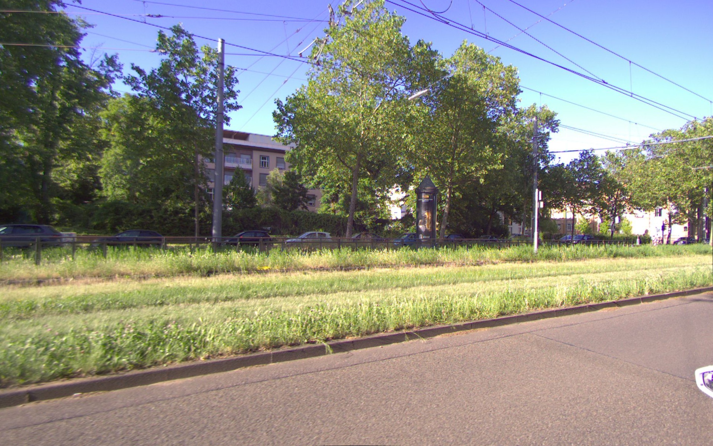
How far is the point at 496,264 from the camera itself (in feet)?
45.1

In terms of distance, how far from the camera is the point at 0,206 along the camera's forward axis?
31486mm

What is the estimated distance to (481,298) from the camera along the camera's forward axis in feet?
21.6

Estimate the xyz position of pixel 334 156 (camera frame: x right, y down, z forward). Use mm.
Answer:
(-1939, -5101, 27939)

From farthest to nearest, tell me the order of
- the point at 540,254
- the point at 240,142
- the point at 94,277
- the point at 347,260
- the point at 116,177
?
the point at 240,142, the point at 116,177, the point at 540,254, the point at 347,260, the point at 94,277

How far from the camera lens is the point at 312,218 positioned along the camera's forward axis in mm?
41163

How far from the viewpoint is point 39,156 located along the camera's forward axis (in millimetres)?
32161

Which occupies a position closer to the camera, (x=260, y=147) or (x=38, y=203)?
(x=38, y=203)

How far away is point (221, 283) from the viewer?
7.43 metres

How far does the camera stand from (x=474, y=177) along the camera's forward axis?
1243 inches

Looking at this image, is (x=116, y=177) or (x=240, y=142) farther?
(x=240, y=142)

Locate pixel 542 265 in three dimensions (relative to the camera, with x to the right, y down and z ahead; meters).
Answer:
(7.02, 1.45, 13.97)

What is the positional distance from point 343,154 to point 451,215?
20343mm

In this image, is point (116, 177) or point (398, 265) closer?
point (398, 265)

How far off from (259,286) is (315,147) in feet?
62.9

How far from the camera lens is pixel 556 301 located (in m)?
6.78

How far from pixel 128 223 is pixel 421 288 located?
3177 centimetres

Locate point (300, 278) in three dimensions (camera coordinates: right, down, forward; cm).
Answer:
(-147, 127, 910)

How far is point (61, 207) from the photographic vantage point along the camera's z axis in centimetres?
3594

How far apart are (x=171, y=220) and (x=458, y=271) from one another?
2988cm

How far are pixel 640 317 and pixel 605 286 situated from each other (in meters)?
1.57

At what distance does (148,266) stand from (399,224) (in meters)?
38.0

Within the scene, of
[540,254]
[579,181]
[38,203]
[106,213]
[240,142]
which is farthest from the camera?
[240,142]
